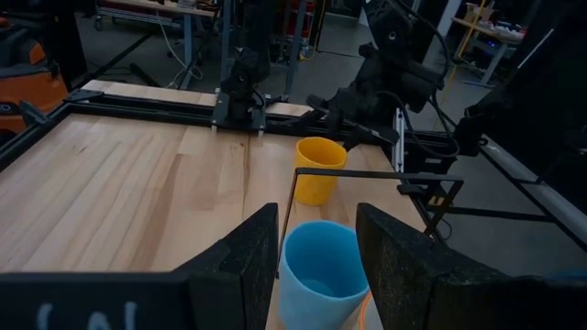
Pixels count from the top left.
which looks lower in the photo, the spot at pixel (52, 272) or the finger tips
The spot at pixel (52, 272).

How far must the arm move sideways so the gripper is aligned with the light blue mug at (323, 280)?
22 mm right.

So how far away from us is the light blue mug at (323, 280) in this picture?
~356 mm.

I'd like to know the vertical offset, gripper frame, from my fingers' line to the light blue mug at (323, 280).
193 mm down.

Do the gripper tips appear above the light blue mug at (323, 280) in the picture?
Yes.

